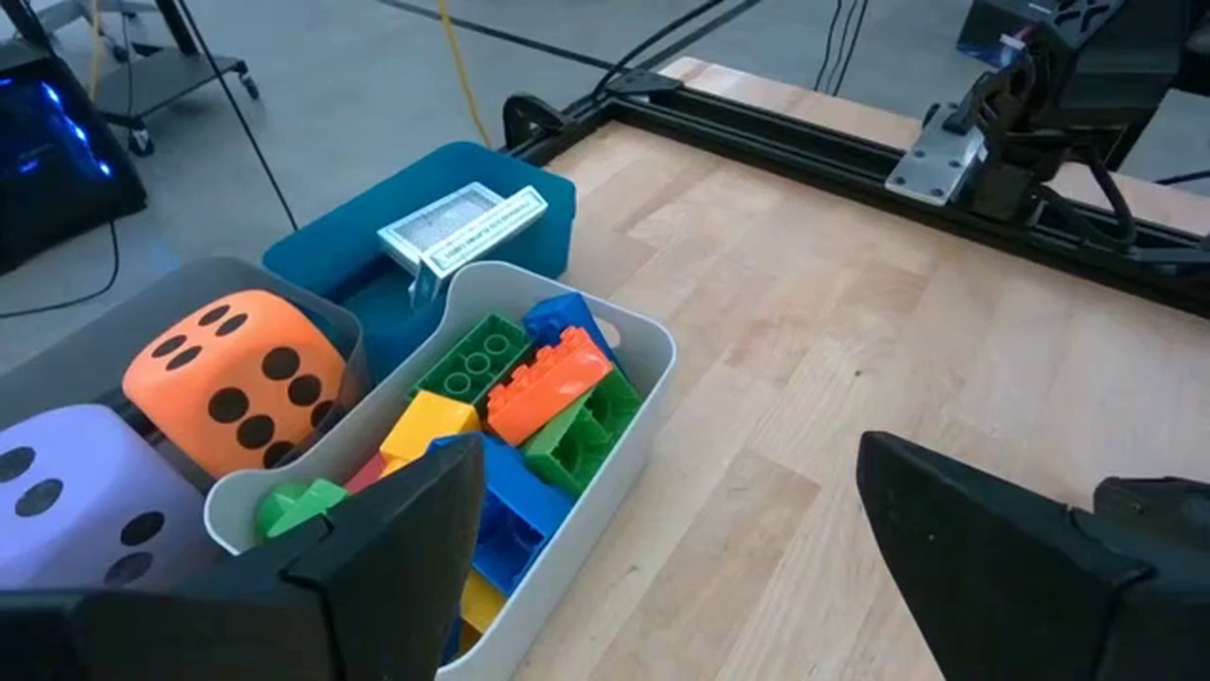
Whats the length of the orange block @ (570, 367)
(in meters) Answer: 0.064 meters.
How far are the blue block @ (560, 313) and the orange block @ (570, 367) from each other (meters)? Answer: 0.042 meters.
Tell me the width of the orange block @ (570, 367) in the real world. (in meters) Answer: 0.028 meters.
